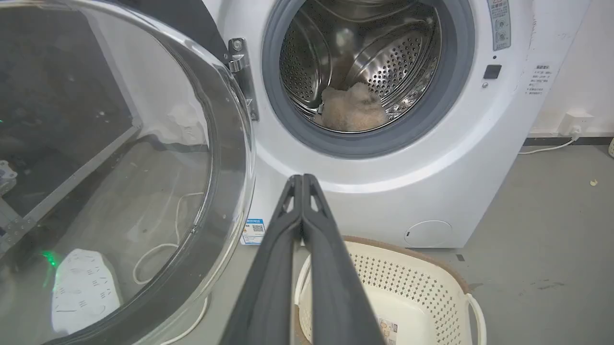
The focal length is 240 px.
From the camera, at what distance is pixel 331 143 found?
48.7 centimetres

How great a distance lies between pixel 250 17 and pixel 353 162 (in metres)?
0.32

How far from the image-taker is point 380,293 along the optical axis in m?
0.56

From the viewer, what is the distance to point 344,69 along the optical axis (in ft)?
2.44

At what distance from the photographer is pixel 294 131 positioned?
0.46 m

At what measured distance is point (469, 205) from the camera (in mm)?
522

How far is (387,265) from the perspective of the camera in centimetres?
52.6

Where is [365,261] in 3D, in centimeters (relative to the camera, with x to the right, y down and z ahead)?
(14.0, 22.1, 54.5)

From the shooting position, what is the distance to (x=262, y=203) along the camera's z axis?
554 mm

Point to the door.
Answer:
(120, 167)

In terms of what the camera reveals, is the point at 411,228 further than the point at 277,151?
Yes

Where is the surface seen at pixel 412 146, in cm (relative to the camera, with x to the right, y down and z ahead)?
(21.4, -4.2, 46.3)

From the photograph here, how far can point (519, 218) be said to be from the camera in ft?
2.35

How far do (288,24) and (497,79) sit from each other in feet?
1.16

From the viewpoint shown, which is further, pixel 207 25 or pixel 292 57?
pixel 292 57

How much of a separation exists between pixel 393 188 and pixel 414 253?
141mm

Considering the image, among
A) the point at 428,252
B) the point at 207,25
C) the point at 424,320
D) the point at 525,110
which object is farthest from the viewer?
the point at 428,252

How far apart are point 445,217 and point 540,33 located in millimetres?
391
